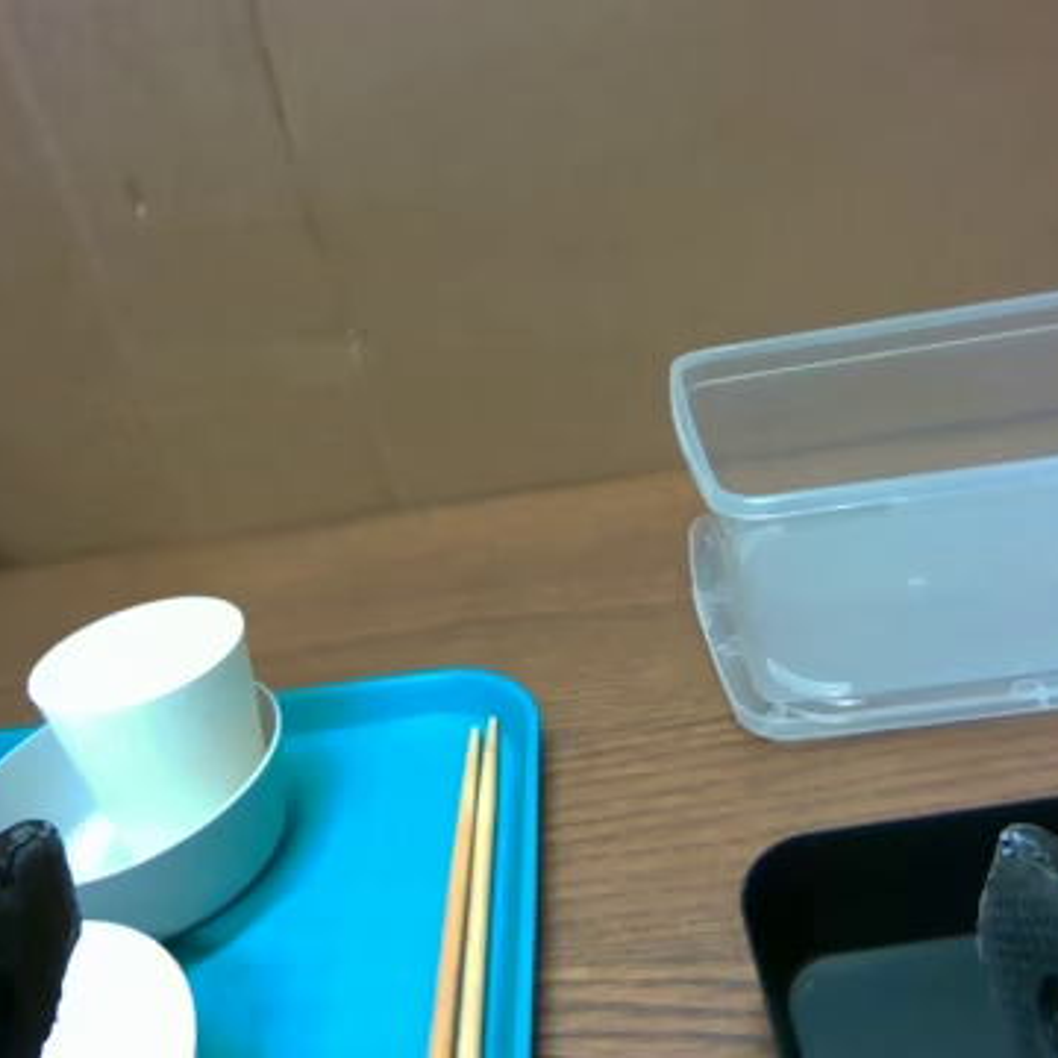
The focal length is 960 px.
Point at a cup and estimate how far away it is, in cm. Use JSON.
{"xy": [142, 686], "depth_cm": 34.2}
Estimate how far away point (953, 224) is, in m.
0.552
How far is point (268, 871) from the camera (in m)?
0.362
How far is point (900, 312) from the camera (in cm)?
57.7
